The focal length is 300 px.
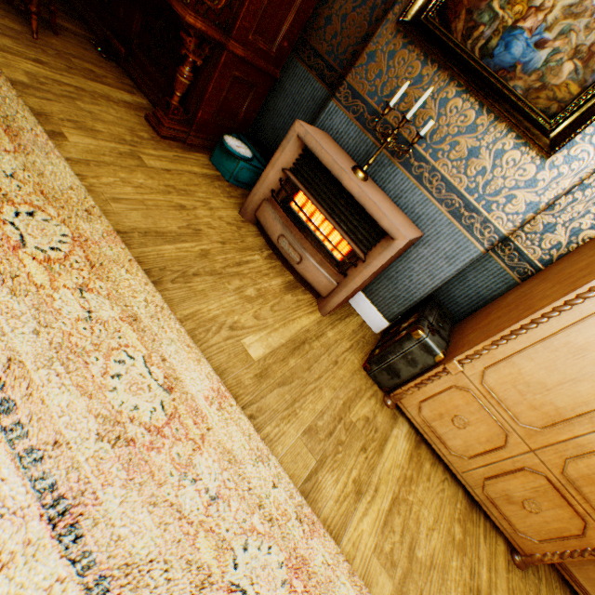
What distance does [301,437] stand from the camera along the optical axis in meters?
1.61

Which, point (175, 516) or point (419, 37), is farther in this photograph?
point (419, 37)

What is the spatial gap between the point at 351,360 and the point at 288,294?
2.34 feet

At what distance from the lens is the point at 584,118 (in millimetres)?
1737

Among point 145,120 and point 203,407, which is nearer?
point 203,407

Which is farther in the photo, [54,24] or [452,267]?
[54,24]

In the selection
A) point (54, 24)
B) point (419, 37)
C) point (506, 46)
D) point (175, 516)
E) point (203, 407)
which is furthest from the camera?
point (54, 24)

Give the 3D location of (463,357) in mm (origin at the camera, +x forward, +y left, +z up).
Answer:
(1889, -1054, -381)

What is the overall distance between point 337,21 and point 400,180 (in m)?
1.61

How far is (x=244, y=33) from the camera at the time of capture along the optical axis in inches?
94.3

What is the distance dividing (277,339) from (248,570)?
113cm

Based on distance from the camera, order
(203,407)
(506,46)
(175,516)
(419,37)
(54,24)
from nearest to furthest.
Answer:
(175,516) → (203,407) → (506,46) → (419,37) → (54,24)

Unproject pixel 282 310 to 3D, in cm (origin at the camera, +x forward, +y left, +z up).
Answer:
(218, 11, -9)

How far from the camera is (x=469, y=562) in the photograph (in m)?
1.77

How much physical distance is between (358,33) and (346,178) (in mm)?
1560

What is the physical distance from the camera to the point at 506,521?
6.54 feet

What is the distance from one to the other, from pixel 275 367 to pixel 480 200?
1.86 meters

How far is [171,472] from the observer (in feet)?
3.68

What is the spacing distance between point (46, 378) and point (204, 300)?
848 millimetres

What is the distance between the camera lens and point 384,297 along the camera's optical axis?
8.79 ft

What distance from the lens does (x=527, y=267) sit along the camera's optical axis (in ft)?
7.72

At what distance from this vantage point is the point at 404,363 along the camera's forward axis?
6.92 feet

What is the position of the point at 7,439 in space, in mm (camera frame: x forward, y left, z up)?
(914, 890, -436)
